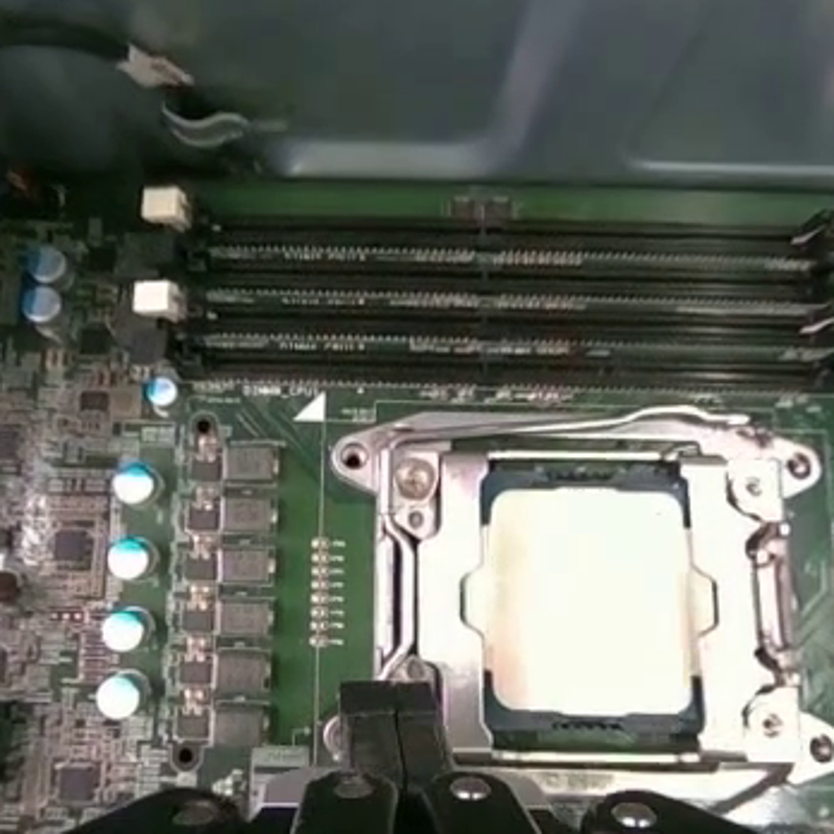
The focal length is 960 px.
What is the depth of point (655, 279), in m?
0.21
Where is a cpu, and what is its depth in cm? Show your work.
Location: (593, 585)
Opposite edges: (577, 485), (577, 715)
Span in the image = 715 - 485 = 230 px
Real span: about 4.4 cm
Depth = focal length * real span / span in the image = 960 * 4.4 / 230 = 18.4 cm
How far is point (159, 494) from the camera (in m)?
0.20
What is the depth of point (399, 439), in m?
0.20
